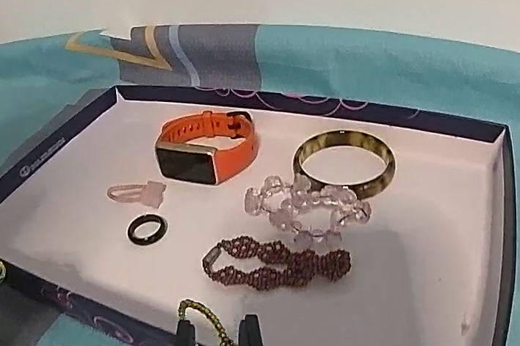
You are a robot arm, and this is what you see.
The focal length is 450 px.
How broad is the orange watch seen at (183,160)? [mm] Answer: ~63 millimetres
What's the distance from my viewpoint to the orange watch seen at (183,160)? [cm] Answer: ~27.2 centimetres
